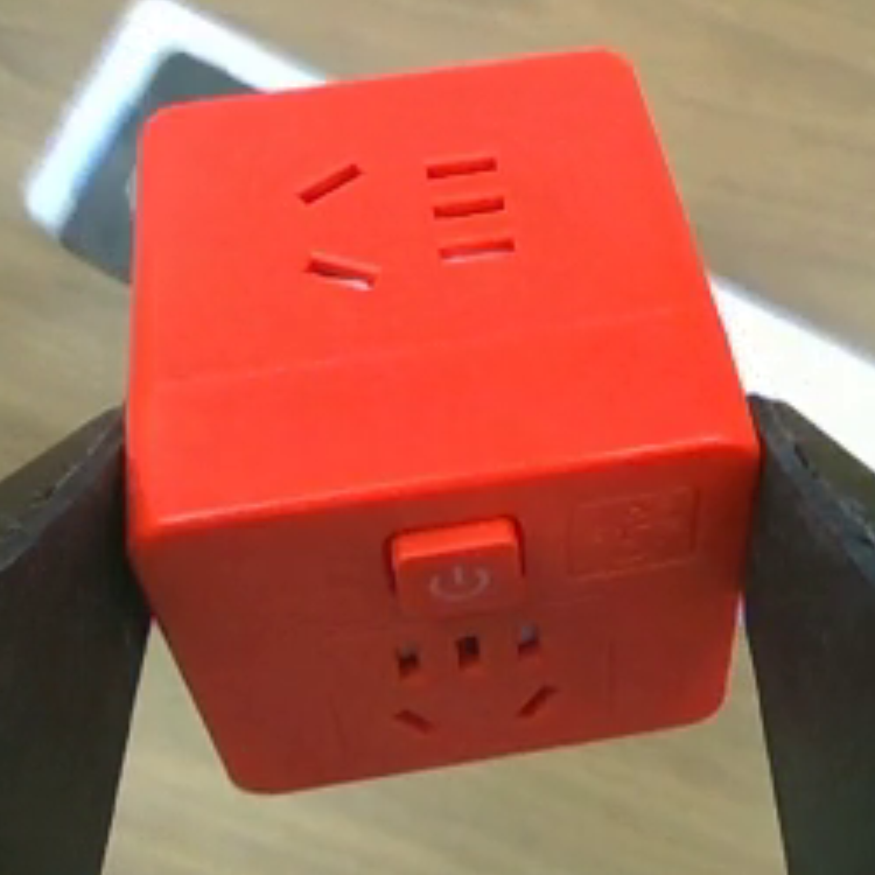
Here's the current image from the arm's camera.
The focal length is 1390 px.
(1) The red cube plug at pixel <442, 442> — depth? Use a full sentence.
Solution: The depth of the red cube plug at pixel <442, 442> is 12.5 cm.
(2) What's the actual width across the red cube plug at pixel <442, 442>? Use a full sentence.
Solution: Edge to edge, the red cube plug at pixel <442, 442> spans 5.7 cm.
